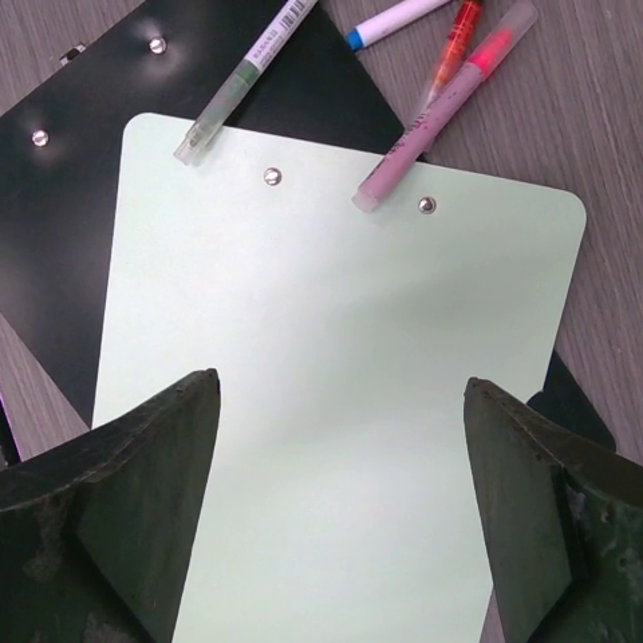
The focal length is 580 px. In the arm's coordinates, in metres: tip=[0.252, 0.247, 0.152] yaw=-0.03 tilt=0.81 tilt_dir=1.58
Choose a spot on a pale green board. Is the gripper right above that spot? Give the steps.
Pale green board: pixel (347, 308)
Where the gripper would land: (353, 337)
Gap right in the image ≈ -0.003 m
Gap up in the image ≈ 0.014 m
Image right, in the arm's axes = (cos(yaw), sin(yaw)) = (cos(-0.03), sin(-0.03)) = (1.000, -0.030)
Image up, in the arm's axes = (-sin(yaw), cos(yaw)) = (0.030, 1.000)
Move = gap right × image right + gap up × image up = -0.003 × (1.000, -0.030) + 0.014 × (0.030, 1.000) = (-0.003, 0.014) m
New position = tip + move = (0.252, 0.247) + (-0.003, 0.014) = (0.249, 0.261) m
Length of the move = √((-0.003)² + 0.014²) = 0.014 m
Lined up (within 0.02 m)? 0.014 < 0.02, so yes
